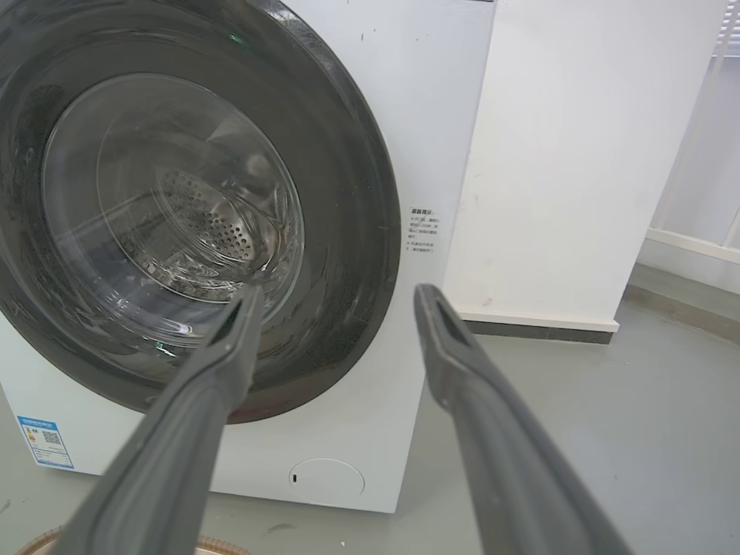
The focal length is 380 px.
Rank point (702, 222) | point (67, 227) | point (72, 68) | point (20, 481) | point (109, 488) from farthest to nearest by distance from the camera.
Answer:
1. point (702, 222)
2. point (20, 481)
3. point (67, 227)
4. point (72, 68)
5. point (109, 488)

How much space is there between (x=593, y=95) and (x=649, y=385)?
719 mm

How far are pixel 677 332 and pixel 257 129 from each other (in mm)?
1437

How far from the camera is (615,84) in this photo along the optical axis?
88.1 centimetres

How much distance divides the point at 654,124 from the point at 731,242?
707 millimetres

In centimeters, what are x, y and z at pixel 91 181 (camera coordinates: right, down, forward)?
(-32.5, -11.3, 41.3)

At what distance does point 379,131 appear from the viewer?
32.8cm

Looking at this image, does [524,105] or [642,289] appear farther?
[642,289]

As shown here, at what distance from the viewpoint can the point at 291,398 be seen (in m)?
0.450

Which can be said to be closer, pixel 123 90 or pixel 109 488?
pixel 109 488

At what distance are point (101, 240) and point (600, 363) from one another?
1181 mm

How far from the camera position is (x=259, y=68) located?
31.1cm

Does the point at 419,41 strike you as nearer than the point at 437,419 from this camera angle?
Yes

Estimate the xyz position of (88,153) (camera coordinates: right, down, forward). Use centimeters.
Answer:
(-31.6, -13.9, 39.5)

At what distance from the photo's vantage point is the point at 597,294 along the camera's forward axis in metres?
1.116

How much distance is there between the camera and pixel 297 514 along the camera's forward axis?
622 millimetres

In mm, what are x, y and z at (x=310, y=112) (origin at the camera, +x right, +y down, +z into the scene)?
(-51, -142, 323)

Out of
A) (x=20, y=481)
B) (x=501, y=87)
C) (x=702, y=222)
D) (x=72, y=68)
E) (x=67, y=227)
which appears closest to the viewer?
(x=72, y=68)

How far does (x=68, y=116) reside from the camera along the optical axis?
361 mm

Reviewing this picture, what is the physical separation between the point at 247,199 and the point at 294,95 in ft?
0.470

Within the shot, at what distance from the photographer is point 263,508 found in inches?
24.56

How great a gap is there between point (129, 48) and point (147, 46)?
21 mm

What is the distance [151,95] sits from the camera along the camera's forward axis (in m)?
0.354
